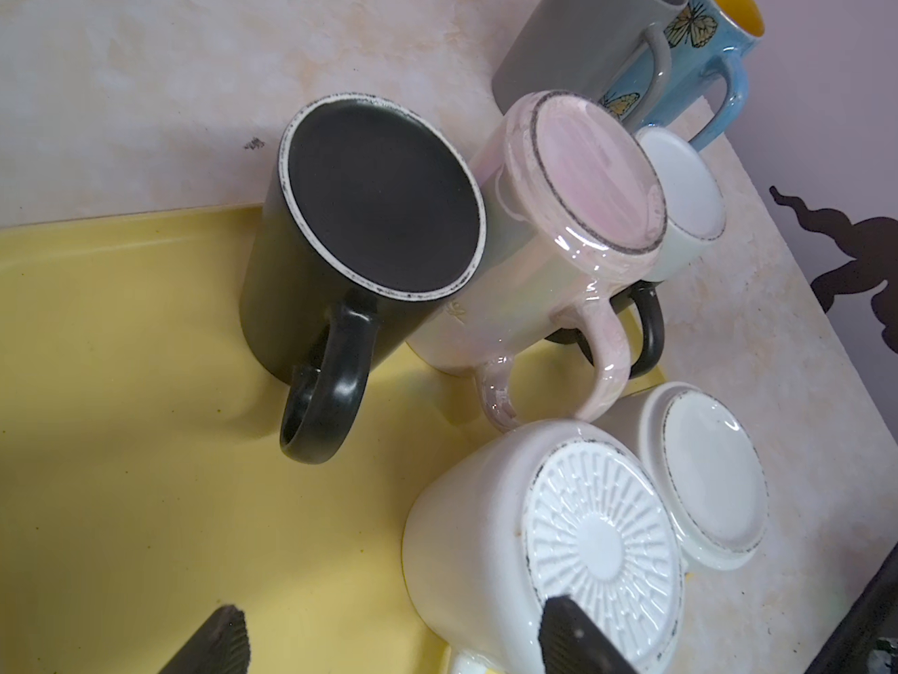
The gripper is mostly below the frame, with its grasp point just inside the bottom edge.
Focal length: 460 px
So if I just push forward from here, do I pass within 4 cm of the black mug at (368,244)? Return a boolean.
false
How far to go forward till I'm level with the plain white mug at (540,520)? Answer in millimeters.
55 mm
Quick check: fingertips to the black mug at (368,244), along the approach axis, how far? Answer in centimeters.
9.2 cm
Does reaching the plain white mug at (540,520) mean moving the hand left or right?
right
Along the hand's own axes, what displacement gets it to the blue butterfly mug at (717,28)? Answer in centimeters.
right 23.6 cm, up 14.8 cm, forward 32.7 cm
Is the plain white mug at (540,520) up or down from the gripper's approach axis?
down
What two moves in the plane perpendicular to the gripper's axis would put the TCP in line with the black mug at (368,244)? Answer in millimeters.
left 6 mm, up 56 mm
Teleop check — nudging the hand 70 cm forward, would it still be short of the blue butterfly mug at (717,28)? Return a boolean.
false
